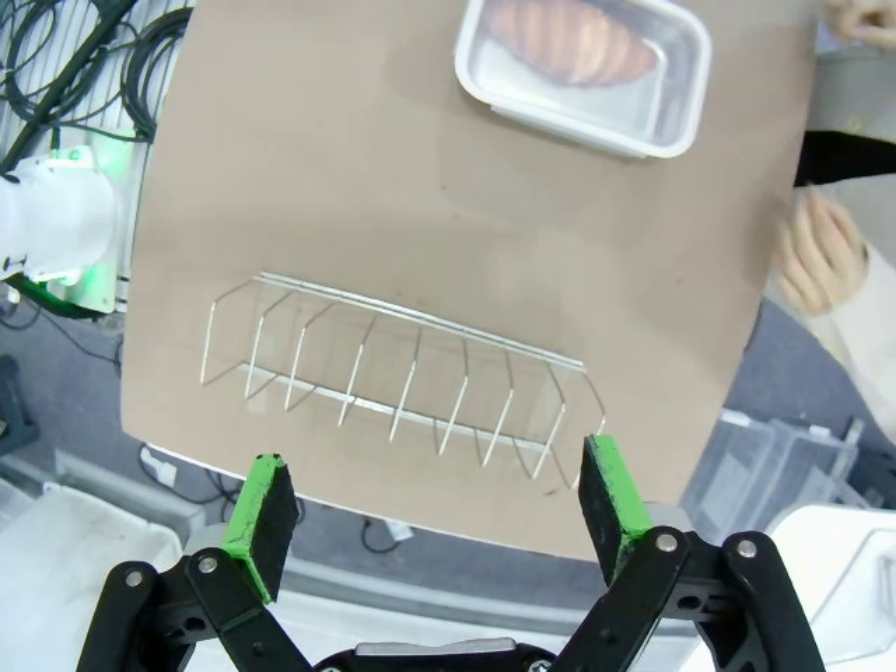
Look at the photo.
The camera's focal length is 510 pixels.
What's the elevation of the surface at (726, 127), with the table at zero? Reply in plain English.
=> It's 0.0 inches up.
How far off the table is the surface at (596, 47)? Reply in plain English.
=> Its height is 1.7 inches.
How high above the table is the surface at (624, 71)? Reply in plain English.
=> It's 1.0 inches up.
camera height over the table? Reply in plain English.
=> The camera is at 16.9 inches.
